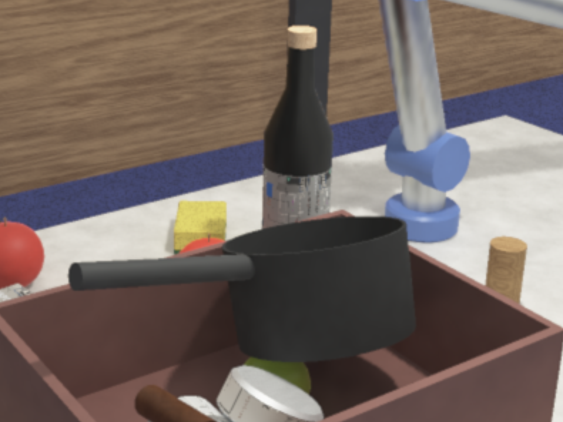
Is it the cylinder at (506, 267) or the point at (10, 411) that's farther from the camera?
It's the cylinder at (506, 267).
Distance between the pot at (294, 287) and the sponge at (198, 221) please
Just about 41.9 centimetres.
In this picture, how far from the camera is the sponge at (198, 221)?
That's 126.4 centimetres.
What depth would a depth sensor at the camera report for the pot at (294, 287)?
Depth: 86.4 centimetres.
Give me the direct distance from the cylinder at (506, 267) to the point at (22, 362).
Somewhere around 54.0 centimetres.
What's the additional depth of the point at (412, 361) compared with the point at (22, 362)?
22.5 centimetres more distance.
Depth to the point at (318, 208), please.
Close to 111.9 centimetres.
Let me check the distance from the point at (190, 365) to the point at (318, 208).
Roughly 22.8 centimetres in a straight line.
